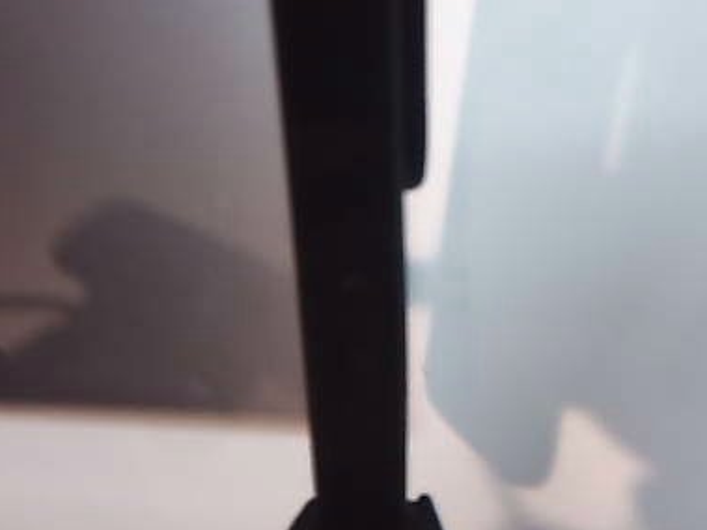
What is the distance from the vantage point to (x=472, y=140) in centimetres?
23.8

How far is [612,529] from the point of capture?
0.761 ft

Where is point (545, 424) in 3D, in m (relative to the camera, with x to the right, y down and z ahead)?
(0.054, 0.045, 0.238)

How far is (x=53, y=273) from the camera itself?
0.949 ft

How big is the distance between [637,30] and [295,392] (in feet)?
0.456

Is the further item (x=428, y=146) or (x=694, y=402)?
(x=428, y=146)

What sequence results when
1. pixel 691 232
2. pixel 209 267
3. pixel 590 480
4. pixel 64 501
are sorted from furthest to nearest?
pixel 64 501, pixel 209 267, pixel 590 480, pixel 691 232

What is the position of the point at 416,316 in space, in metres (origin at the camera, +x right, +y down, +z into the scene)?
(0.019, 0.015, 0.252)

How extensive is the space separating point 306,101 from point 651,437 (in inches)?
7.38

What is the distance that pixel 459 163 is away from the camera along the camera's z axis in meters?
0.240

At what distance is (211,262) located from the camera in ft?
0.858

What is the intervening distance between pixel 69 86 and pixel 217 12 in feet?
0.194

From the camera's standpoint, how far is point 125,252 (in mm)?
275

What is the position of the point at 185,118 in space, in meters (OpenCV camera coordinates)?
(-0.050, -0.044, 0.261)

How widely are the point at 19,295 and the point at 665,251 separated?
0.680 feet

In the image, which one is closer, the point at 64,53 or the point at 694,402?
the point at 694,402

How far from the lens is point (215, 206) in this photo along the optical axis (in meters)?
0.259

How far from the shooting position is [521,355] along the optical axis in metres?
0.238

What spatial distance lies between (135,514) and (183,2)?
171 mm

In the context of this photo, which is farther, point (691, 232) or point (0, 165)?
point (0, 165)

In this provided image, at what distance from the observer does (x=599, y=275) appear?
0.739ft

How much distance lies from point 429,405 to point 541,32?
0.369ft

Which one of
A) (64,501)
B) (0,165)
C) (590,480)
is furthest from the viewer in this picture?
(64,501)
